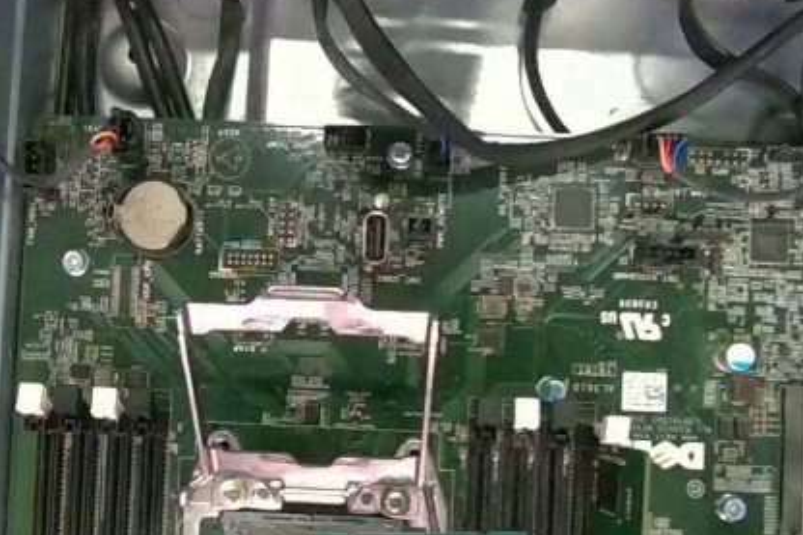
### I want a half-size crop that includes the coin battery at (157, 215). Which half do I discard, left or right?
Right.

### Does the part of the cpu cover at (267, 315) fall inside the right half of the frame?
No.

